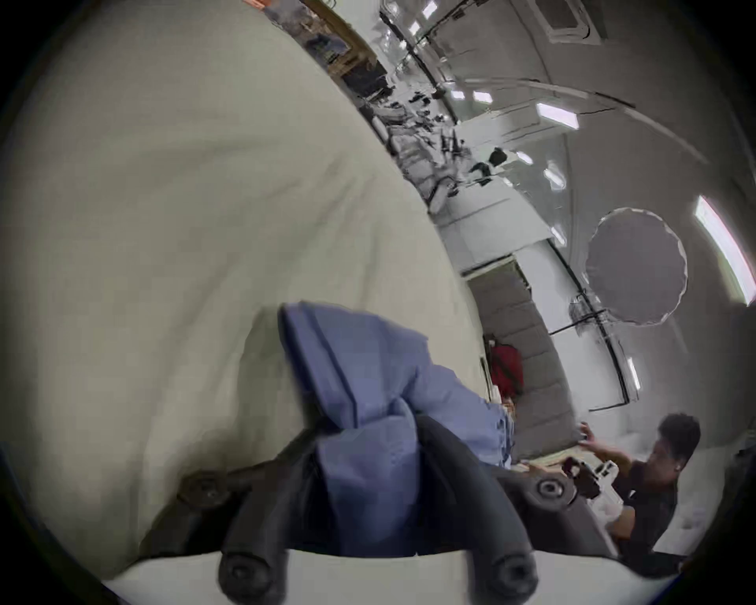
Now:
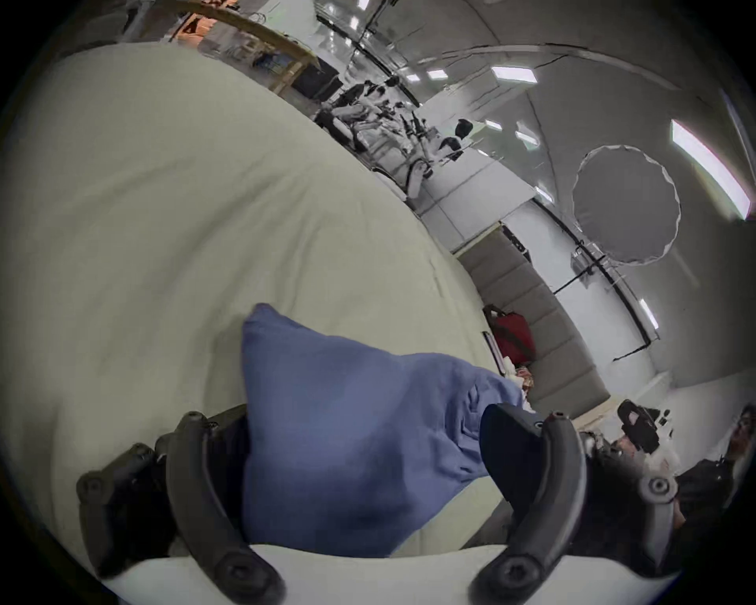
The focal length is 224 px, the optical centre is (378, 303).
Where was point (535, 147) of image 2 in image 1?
[560, 189]
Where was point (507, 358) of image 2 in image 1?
[495, 386]
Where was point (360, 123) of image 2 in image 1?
[397, 127]
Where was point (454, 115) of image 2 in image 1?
[489, 141]
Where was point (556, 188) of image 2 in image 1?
[571, 234]
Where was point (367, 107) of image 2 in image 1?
[408, 114]
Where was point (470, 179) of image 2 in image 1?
[492, 206]
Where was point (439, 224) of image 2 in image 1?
[453, 242]
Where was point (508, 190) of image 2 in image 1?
[526, 225]
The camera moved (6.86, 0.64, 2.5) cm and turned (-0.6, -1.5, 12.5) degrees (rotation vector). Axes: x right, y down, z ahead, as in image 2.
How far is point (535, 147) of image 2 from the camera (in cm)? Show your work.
Same point in image 1: (560, 189)
Lens distortion: too large to triangulate
Depth by eye ≈ 522.6 cm
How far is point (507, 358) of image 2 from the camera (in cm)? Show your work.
Same point in image 1: (495, 386)
Lens distortion: too large to triangulate
Depth by eye ≈ 76.0 cm
